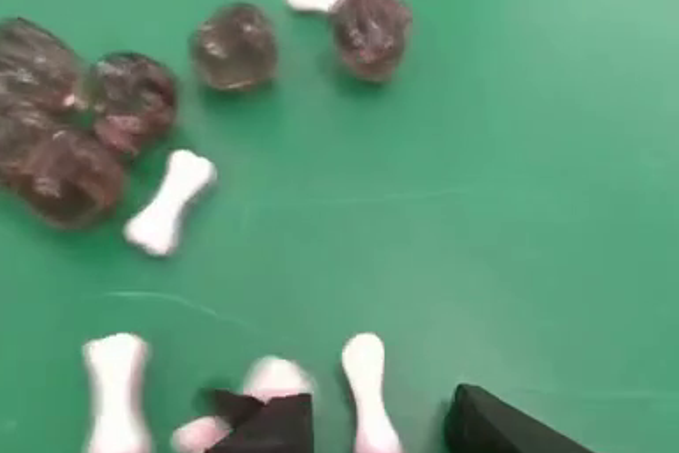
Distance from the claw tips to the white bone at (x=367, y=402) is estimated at 0.005 m.
